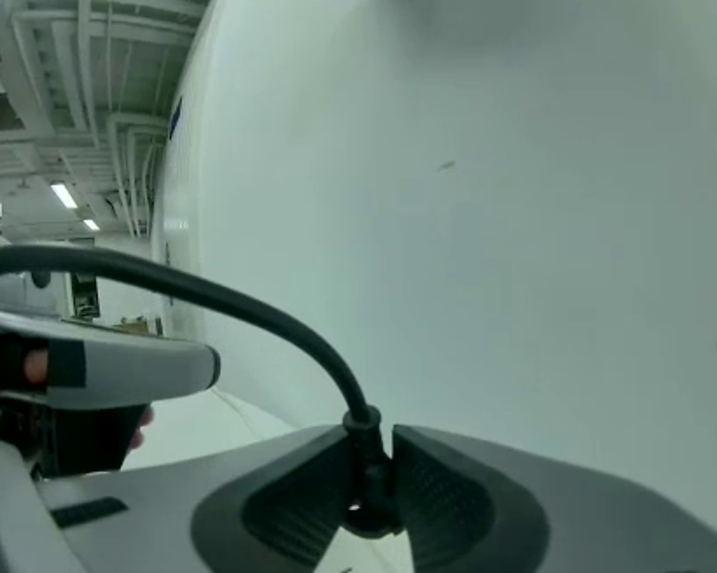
Who's farther from the camera here, the spot at (x=525, y=390) or the spot at (x=612, y=289)?
Answer: spot at (x=525, y=390)
Say how far the spot at (x=525, y=390) is from the spot at (x=480, y=348). (Unit: cm) Number only.
Answer: 3.7
Estimate the camera's range to the spot at (x=549, y=123). (Unit: cm) Number only.
Answer: 11.0
